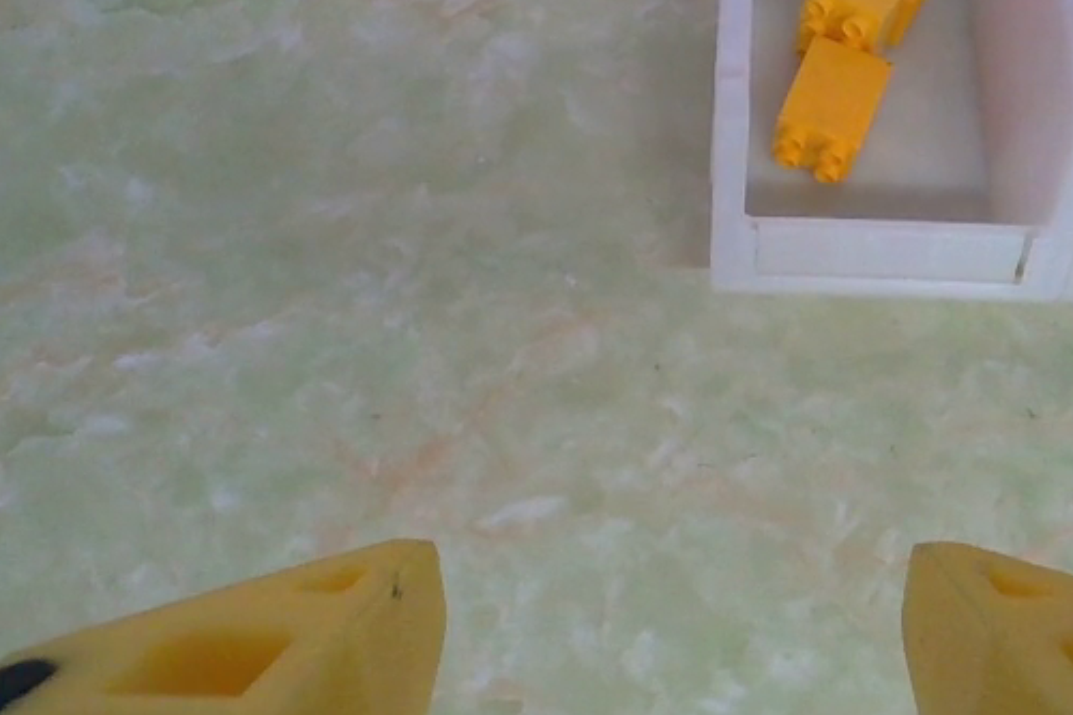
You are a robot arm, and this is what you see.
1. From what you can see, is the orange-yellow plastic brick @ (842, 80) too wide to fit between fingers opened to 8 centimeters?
No.
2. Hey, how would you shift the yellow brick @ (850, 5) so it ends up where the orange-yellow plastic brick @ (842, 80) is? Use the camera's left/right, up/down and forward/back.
Left: 0.2 centimeters; down: 2.6 centimeters; forward: 0.7 centimeters.
